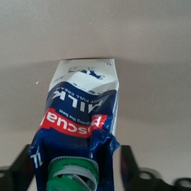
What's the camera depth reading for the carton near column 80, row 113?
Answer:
Roughly 0.162 m from the viewpoint.
